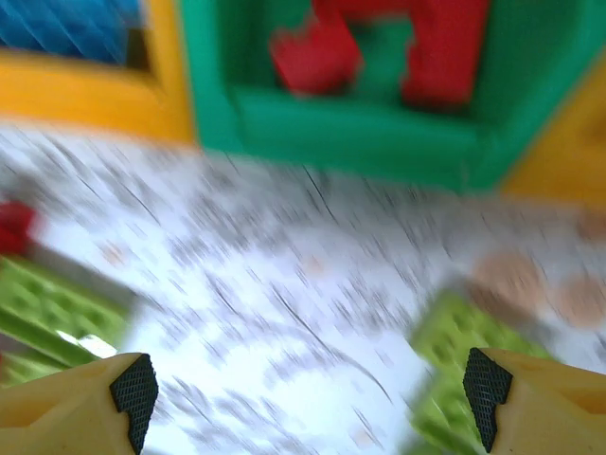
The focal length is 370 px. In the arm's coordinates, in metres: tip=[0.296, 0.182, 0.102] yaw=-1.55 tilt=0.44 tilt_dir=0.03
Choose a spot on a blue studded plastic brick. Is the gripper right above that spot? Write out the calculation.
Blue studded plastic brick: at (80, 28)
Spot straight below the gripper: (309, 300)
Error right in the image ≈ -0.094 m
Error up in the image ≈ 0.121 m
Image right, in the arm's axes = (cos(yaw), sin(yaw)) = (cos(-1.55), sin(-1.55)) = (0.021, -1.000)
Image up, in the arm's axes = (-sin(yaw), cos(yaw)) = (1.000, 0.021)
Move = error right · image right + error up · image up = -0.094 · (0.021, -1.000) + 0.121 · (1.000, 0.021) = (0.119, 0.097) m
Target = tip + move = (0.296, 0.182) + (0.119, 0.097) = (0.415, 0.279) m
Length of the move = √(0.119² + 0.097²) = 0.154 m
Lined up (within 0.02 m)? 0.154 ≥ 0.02, so no
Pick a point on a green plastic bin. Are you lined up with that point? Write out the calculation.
Green plastic bin: at (542, 43)
Spot straight below the gripper: (309, 300)
Error right in the image ≈ 0.072 m
Error up in the image ≈ 0.091 m
Image right, in the arm's axes = (cos(yaw), sin(yaw)) = (cos(-1.55), sin(-1.55)) = (0.021, -1.000)
Image up, in the arm's axes = (-sin(yaw), cos(yaw)) = (1.000, 0.021)
Move = error right · image right + error up · image up = 0.072 · (0.021, -1.000) + 0.091 · (1.000, 0.021) = (0.093, -0.070) m
Target = tip + move = (0.296, 0.182) + (0.093, -0.070) = (0.389, 0.112) m
Length of the move = √(0.093² + (-0.070)²) = 0.116 m
Lined up (within 0.02 m)? 0.116 ≥ 0.02, so no
